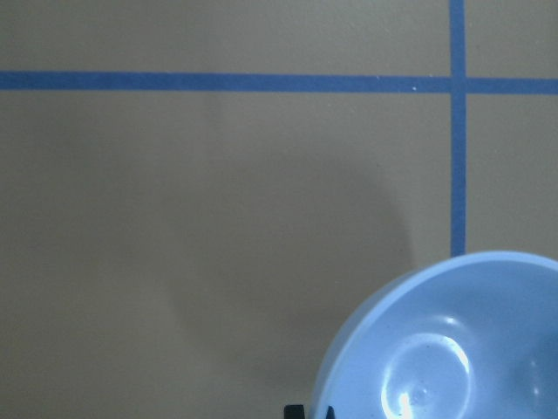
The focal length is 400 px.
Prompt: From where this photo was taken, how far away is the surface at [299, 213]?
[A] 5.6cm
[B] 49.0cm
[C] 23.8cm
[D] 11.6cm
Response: C

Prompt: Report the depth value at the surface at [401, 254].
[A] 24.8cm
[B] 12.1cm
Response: A

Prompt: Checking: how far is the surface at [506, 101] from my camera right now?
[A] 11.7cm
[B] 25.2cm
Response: B

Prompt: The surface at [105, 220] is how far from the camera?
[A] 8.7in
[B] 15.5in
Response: A

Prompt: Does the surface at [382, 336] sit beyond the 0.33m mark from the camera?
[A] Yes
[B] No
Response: B

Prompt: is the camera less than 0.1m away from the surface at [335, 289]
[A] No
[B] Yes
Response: A

